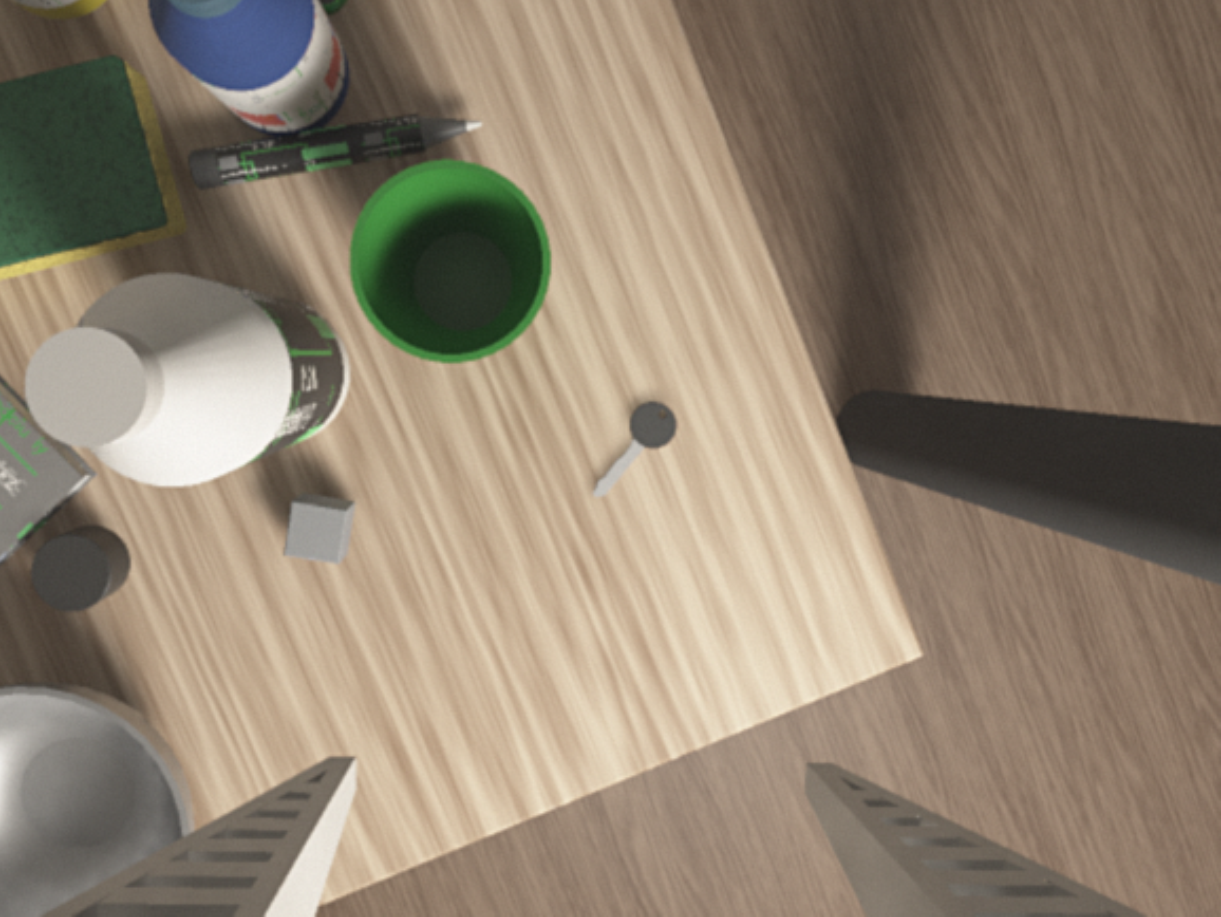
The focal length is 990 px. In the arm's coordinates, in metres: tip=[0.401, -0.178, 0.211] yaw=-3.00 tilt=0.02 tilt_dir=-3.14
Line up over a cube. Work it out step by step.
Cube: pixel (320, 529)
Where the gripper would land: (534, 505)
Error right in the image ≈ -0.094 m
Error up in the image ≈ -0.007 m
Image right, in the arm's axes = (cos(yaw), sin(yaw)) = (cos(-3.00), sin(-3.00)) = (-0.990, -0.141)
Image up, in the arm's axes = (-sin(yaw), cos(yaw)) = (0.141, -0.990)
Move = error right × image right + error up × image up = -0.094 × (-0.990, -0.141) + (-0.007) × (0.141, -0.990) = (0.092, 0.020) m
Goal = tip + move = (0.401, -0.178) + (0.092, 0.020) = (0.493, -0.158) m
Distance to move = √(0.092² + 0.020²) = 0.094 m
Lined up before the move (within 0.02 m)? 0.094 ≥ 0.02, so no
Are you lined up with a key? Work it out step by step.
Key: pixel (643, 436)
Where the gripper would land: (534, 505)
Error right in the image ≈ 0.049 m
Error up in the image ≈ 0.033 m
Image right, in the arm's axes = (cos(yaw), sin(yaw)) = (cos(-3.00), sin(-3.00)) = (-0.990, -0.141)
Image up, in the arm's axes = (-sin(yaw), cos(yaw)) = (0.141, -0.990)
Move = error right × image right + error up × image up = 0.049 × (-0.990, -0.141) + 0.033 × (0.141, -0.990) = (-0.044, -0.040) m
Goal = tip + move = (0.401, -0.178) + (-0.044, -0.040) = (0.357, -0.218) m
Distance to move = √((-0.044)² + (-0.040)²) = 0.059 m
Lined up (within 0.02 m)? 0.059 ≥ 0.02, so no
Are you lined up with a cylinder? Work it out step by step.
Cylinder: pixel (81, 567)
Where the gripper would land: (534, 505)
Error right in the image ≈ -0.196 m
Error up in the image ≈ -0.025 m
Image right, in the arm's axes = (cos(yaw), sin(yaw)) = (cos(-3.00), sin(-3.00)) = (-0.990, -0.141)
Image up, in the arm's axes = (-sin(yaw), cos(yaw)) = (0.141, -0.990)
Move = error right × image right + error up × image up = -0.196 × (-0.990, -0.141) + (-0.025) × (0.141, -0.990) = (0.191, 0.052) m
Goal = tip + move = (0.401, -0.178) + (0.191, 0.052) = (0.592, -0.126) m
Distance to move = √(0.191² + 0.052²) = 0.198 m
Lined up (within 0.02 m)? 0.198 ≥ 0.02, so no
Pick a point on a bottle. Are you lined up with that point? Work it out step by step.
Bottle: pixel (186, 379)
Where the gripper would land: (534, 505)
Error right in the image ≈ -0.102 m
Error up in the image ≈ 0.062 m
Image right, in the arm's axes = (cos(yaw), sin(yaw)) = (cos(-3.00), sin(-3.00)) = (-0.990, -0.141)
Image up, in the arm's axes = (-sin(yaw), cos(yaw)) = (0.141, -0.990)
Move = error right × image right + error up × image up = -0.102 × (-0.990, -0.141) + 0.062 × (0.141, -0.990) = (0.110, -0.047) m
Goal = tip + move = (0.401, -0.178) + (0.110, -0.047) = (0.511, -0.225) m
Distance to move = √(0.110² + (-0.047)²) = 0.120 m
Lined up (within 0.02 m)? 0.120 ≥ 0.02, so no
